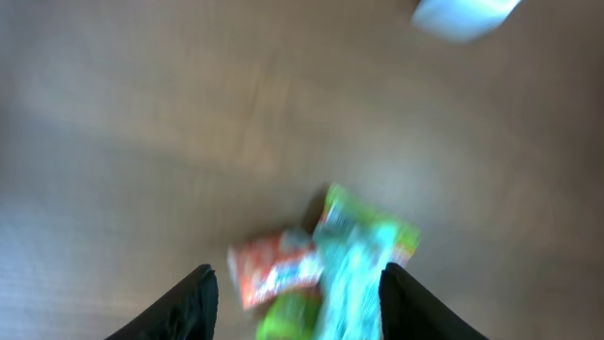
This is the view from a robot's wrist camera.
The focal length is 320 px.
larger camera distance point <565, 148> or point <351, 164> ... point <565, 148>
point <323, 104> camera distance ... 32.1 centimeters
point <587, 262> observed depth ... 56.4 centimeters
distance from camera to point <19, 260> ... 24.1 centimeters
sensor-to-point <275, 186> distance ... 31.3 centimeters
